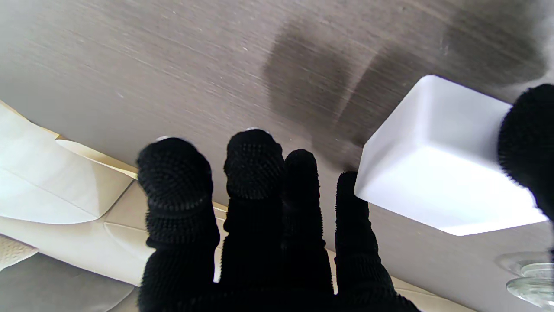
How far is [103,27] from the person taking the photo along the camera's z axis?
121mm

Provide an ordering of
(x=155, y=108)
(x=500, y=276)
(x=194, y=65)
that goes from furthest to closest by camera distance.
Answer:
(x=500, y=276)
(x=155, y=108)
(x=194, y=65)

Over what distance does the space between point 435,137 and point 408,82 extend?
0.028 metres

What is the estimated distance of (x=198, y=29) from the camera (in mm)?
101

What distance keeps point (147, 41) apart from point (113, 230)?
330 mm

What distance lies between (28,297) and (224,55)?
41.2cm

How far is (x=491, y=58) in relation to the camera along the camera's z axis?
7.2 centimetres

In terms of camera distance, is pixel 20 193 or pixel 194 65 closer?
pixel 194 65

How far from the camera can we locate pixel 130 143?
0.273 metres

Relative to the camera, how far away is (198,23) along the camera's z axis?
99 millimetres

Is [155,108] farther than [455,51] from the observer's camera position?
Yes

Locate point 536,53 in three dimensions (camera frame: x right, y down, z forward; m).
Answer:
(0.073, -0.029, 0.066)

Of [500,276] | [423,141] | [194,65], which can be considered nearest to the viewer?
[423,141]

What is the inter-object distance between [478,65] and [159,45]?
5.29 inches

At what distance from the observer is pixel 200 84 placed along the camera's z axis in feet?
0.435

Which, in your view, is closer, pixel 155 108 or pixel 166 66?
pixel 166 66

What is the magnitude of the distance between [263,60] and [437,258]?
26.5 centimetres

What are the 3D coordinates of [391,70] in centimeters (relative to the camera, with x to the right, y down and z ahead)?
(4.0, -3.0, 8.7)

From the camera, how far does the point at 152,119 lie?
19.4 centimetres

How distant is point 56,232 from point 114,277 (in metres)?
0.105

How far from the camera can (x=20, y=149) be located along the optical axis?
0.359m

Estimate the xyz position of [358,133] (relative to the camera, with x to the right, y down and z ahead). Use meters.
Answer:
(0.039, -0.010, 0.122)

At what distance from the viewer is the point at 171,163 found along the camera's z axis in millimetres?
69
